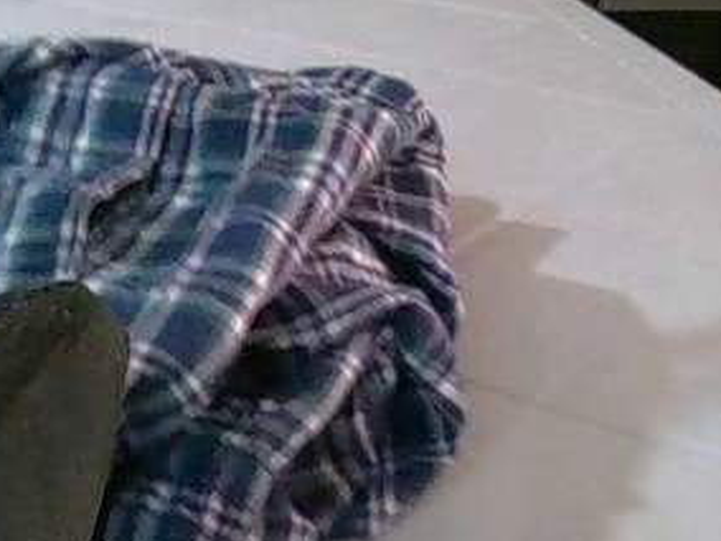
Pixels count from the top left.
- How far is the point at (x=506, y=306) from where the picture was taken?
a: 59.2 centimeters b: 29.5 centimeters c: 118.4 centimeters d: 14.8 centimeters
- b: 29.5 centimeters
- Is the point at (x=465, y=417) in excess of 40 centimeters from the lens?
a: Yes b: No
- b: No
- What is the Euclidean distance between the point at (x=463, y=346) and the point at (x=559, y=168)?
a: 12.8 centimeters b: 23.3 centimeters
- a: 12.8 centimeters
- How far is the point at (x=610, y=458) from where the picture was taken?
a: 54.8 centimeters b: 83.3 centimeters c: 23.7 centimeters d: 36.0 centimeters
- c: 23.7 centimeters
